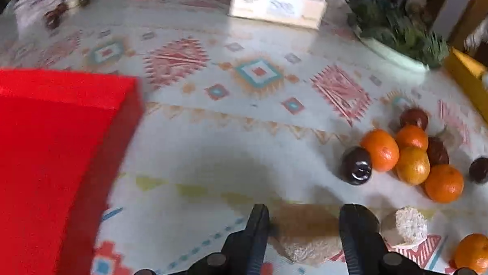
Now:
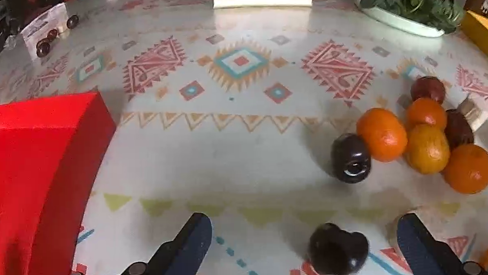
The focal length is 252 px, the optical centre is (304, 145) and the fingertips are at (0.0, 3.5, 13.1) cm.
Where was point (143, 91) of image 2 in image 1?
[168, 85]
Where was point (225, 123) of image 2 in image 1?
[250, 125]
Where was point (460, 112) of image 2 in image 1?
[439, 139]
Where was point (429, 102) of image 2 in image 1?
[416, 129]
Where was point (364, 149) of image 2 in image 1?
[368, 160]
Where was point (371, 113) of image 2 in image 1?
[374, 132]
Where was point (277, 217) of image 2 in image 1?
[298, 207]
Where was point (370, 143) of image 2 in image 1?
[373, 155]
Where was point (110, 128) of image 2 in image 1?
[137, 114]
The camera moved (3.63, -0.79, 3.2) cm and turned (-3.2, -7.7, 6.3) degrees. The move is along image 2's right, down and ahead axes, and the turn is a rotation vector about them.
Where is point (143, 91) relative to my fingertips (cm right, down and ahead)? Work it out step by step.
Same point in image 1: (168, 85)
Lens distortion: too large to triangulate
Depth by eye ≈ 17.9 cm
Right of the camera ≈ -13.7 cm
Down from the camera ≈ -4.6 cm
From the fingertips = (right, down, depth) - fingertips = (-13.7, -4.6, 17.9) - (0.0, 3.5, 13.1) = (-13.7, -8.1, 4.8) cm
Would the fingertips close on that exact spot? no
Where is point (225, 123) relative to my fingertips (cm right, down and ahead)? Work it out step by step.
Same point in image 1: (250, 125)
Lens distortion: small
Without the rotation = (250, 125) rotated by (3.2, 7.7, -6.3) degrees = (282, 115)
Shift in x = 282 - 225 = 57 px
Pixels from centre = 282 - 304 = -22 px
Depth = (focal length × move right - pixels from centre × move ahead) / shift = (252 × 3.63 - (-22) × 3.2) / 57 = (914.76 - (-70.4)) / 57 = 985.16 / 57 = 17.3 cm
Right of the camera ≈ -5.6 cm
Down from the camera ≈ -1.6 cm
From the fingertips = (right, down, depth) - fingertips = (-5.6, -1.6, 17.3) - (0.0, 3.5, 13.1) = (-5.6, -5.1, 4.2) cm
Would the fingertips close on that exact spot? no
